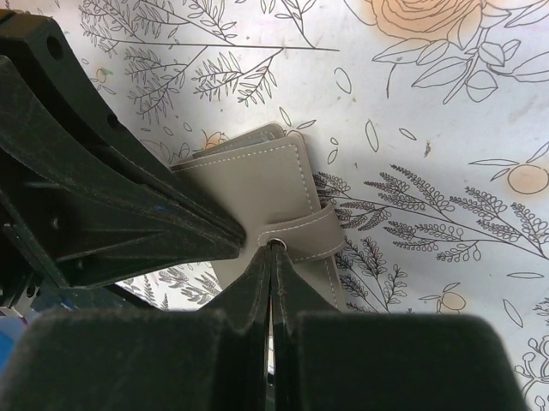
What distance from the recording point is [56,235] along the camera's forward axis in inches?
5.25

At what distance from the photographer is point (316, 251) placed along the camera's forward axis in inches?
5.83

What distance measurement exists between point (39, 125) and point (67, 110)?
1.7 centimetres

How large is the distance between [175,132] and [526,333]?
19.2 cm

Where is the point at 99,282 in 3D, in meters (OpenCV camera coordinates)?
(-0.081, 0.034, 0.154)

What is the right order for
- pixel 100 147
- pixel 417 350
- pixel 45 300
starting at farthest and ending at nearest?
pixel 45 300 > pixel 100 147 > pixel 417 350

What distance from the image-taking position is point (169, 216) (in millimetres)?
140

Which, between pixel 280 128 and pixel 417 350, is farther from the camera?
pixel 280 128

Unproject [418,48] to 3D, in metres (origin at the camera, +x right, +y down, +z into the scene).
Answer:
(0.050, -0.056, 0.116)

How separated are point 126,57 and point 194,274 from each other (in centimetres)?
14.1

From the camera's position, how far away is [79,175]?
0.113 meters

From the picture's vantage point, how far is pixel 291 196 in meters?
0.149

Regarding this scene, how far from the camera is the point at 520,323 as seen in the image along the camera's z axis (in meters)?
0.135

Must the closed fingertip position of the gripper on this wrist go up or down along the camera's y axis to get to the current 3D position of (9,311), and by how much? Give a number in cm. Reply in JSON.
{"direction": "down", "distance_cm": 2.1}

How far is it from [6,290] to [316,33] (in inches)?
6.26

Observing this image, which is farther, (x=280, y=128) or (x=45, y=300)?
(x=45, y=300)

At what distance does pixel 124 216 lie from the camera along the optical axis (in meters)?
0.140

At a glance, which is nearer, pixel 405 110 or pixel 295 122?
pixel 405 110

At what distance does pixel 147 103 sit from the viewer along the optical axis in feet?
0.625

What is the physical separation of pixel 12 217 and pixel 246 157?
0.295 ft

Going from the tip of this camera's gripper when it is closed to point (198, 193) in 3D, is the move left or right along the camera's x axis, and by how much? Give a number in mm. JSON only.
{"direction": "left", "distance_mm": 38}

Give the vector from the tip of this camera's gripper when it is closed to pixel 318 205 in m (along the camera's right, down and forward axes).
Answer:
(0.020, -0.021, -0.003)

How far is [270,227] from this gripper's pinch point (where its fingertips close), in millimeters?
12

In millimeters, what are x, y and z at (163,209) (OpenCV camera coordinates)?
(-46, 0, 138)

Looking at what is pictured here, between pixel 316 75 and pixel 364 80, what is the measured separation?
0.020 meters

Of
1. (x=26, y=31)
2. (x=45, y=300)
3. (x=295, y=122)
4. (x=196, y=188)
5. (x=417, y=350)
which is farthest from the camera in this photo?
(x=45, y=300)

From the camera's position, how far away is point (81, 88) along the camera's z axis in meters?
0.125
